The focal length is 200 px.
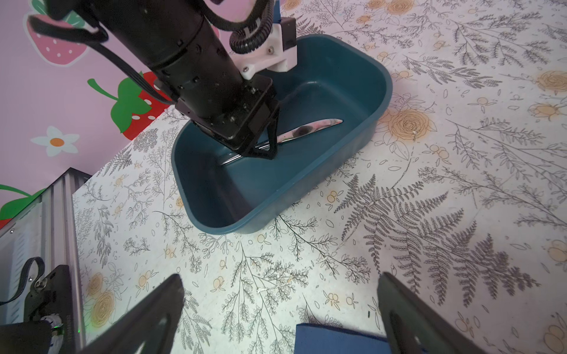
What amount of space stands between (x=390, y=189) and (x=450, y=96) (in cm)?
13.3

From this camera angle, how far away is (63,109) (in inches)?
14.48

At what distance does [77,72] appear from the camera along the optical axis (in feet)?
1.158

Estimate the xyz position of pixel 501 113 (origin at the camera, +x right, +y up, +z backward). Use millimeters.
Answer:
(234, 58, -210)

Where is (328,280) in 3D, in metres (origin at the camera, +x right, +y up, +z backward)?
(0.048, -0.100, -0.197)

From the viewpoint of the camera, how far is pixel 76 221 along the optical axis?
355 mm

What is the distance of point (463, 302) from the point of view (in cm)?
16.1

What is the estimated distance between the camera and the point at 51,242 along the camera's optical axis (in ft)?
1.143

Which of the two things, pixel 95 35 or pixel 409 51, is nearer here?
pixel 95 35

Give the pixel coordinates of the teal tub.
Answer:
(289, 198)

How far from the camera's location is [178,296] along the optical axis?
0.299 ft

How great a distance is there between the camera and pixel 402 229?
195 mm

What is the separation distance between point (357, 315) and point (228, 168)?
8.79 inches

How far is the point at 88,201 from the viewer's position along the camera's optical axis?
367mm

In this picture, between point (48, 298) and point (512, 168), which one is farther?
point (48, 298)

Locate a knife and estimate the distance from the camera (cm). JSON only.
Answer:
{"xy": [309, 128], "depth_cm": 27.3}

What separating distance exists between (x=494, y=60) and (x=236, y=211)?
1.169ft

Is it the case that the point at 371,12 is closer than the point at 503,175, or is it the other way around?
the point at 503,175

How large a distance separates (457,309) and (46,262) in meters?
0.561
